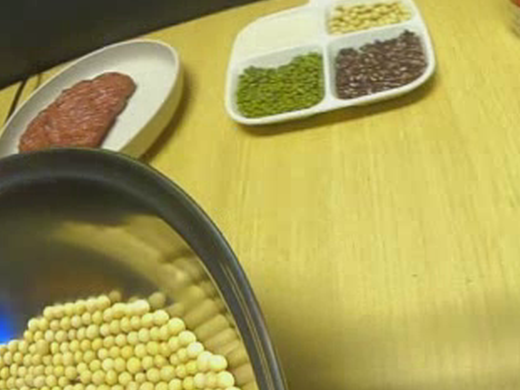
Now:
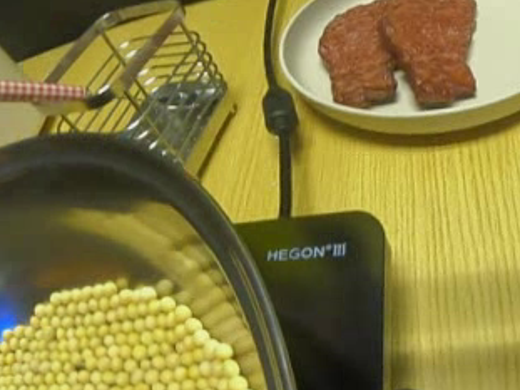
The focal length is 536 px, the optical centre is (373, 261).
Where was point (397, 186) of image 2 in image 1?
hidden
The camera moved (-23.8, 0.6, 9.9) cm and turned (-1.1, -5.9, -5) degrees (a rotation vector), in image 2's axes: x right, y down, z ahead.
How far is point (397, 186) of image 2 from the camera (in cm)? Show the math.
In image 1: hidden, so can't triangulate
Depth ≈ 29.0 cm
